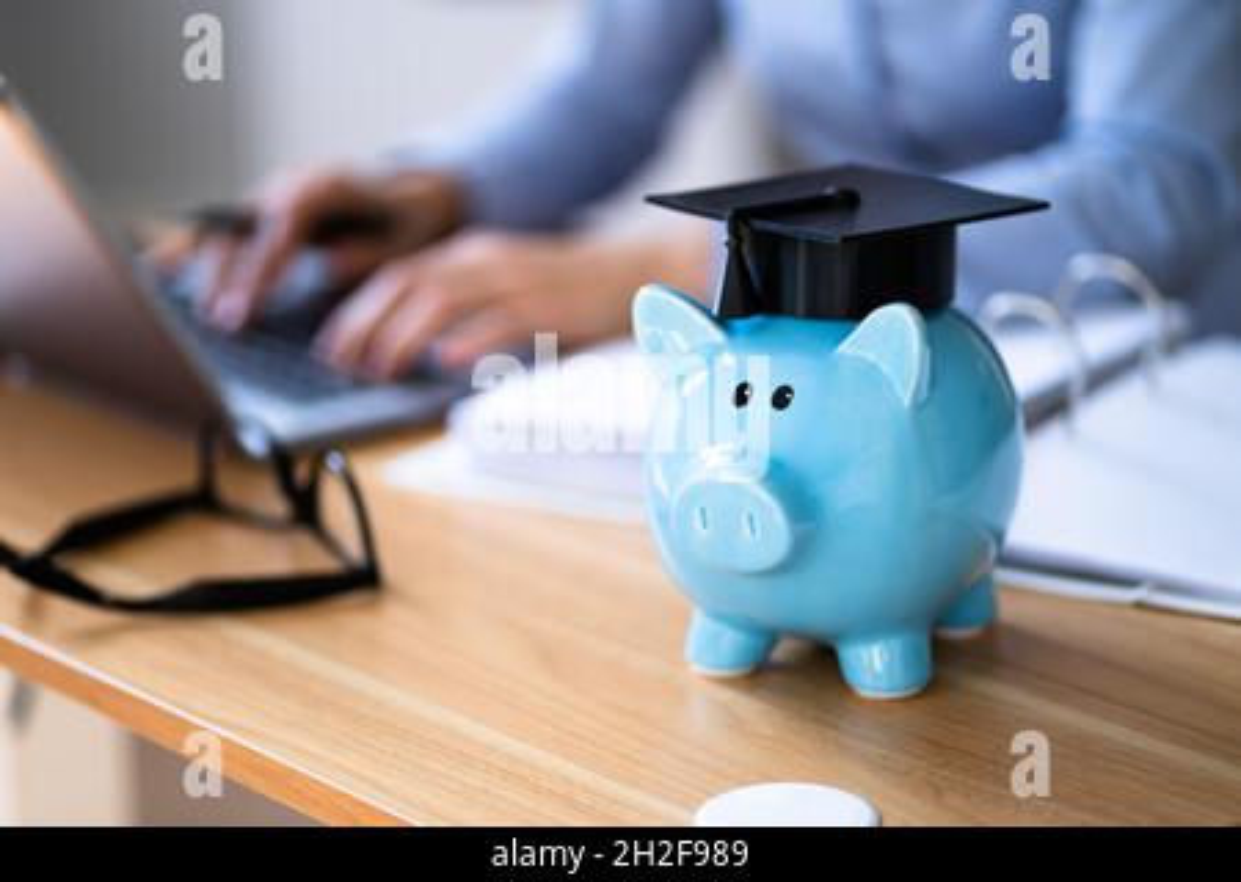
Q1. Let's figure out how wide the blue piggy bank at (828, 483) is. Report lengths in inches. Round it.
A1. ~5 in

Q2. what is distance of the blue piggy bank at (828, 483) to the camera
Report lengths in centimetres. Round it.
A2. ~66 cm

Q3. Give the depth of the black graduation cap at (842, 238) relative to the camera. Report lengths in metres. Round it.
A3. ~0.65 m

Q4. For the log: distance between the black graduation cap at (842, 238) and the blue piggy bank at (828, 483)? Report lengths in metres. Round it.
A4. ~0.07 m

